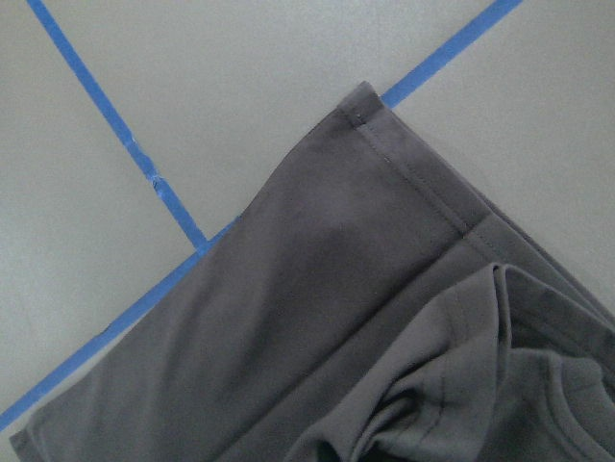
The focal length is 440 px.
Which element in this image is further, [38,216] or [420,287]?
[38,216]

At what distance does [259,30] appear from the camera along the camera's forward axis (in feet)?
0.90

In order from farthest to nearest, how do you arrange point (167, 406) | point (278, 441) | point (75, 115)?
point (75, 115), point (167, 406), point (278, 441)

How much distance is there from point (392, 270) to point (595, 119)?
0.422 ft

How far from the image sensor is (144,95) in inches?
11.53

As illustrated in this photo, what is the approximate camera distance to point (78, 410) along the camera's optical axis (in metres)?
0.30

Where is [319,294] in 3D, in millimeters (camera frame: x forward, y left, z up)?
(257, -6, -37)

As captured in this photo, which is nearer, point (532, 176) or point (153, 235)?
point (532, 176)

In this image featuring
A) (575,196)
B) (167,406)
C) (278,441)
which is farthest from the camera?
(167,406)

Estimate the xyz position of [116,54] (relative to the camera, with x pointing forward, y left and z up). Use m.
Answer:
(0.299, 0.129, 0.118)

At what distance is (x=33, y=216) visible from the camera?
0.31 metres

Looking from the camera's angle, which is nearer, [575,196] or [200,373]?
[575,196]

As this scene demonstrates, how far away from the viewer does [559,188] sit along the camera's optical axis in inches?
9.00

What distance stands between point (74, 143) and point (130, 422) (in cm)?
19.0

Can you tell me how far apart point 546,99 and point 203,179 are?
200 mm

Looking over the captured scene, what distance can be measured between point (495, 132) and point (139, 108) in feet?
0.72

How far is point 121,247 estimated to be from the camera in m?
0.29

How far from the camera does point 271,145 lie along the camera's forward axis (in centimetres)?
26.9

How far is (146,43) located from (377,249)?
203 mm

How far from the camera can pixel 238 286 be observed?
0.27 m

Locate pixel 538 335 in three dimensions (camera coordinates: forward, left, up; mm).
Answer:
(221, -115, -53)

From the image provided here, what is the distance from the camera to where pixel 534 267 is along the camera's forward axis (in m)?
0.23

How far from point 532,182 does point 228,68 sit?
0.19 meters
